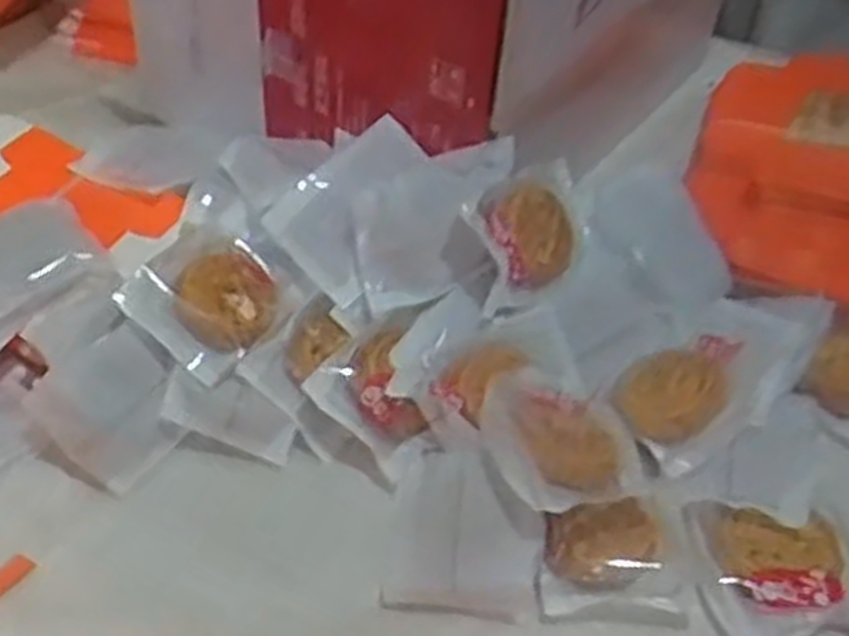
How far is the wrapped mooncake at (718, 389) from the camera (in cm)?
71.2
